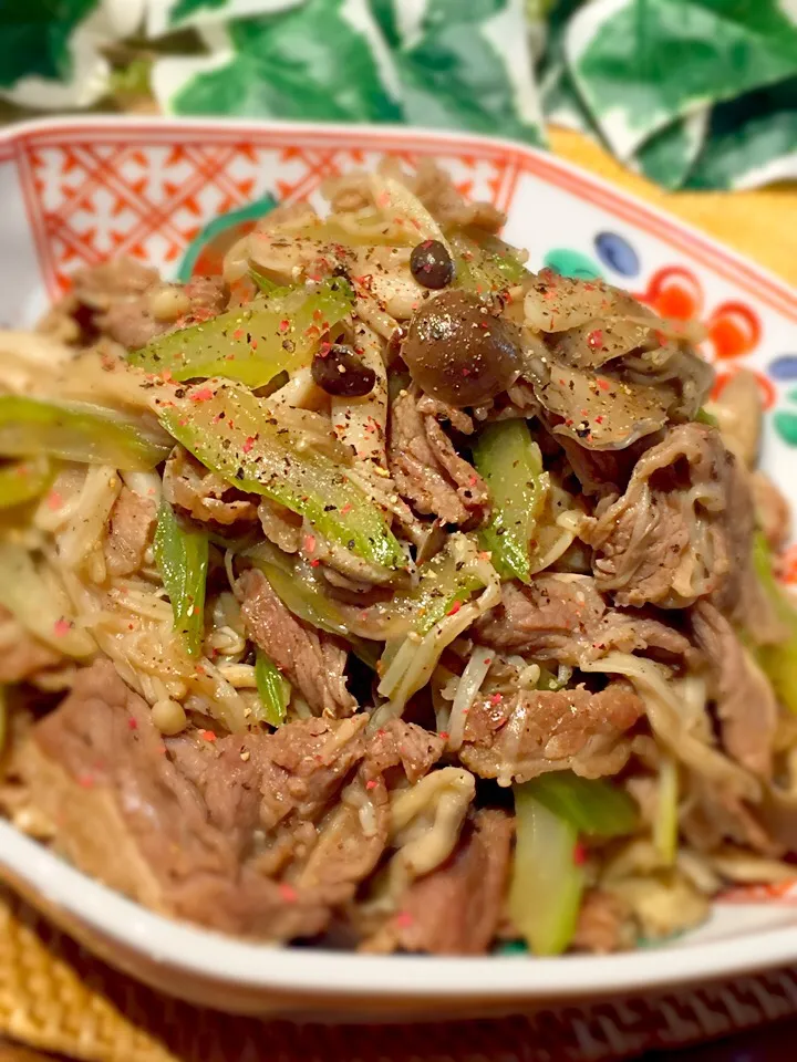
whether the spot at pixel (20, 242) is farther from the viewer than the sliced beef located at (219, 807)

yep

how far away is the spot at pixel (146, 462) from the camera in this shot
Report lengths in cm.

26.6cm

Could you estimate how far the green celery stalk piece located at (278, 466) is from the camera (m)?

0.256m

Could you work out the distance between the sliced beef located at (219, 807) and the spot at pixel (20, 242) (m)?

0.169m

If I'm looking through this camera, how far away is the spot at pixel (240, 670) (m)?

0.267m

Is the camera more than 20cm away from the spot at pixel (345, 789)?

yep

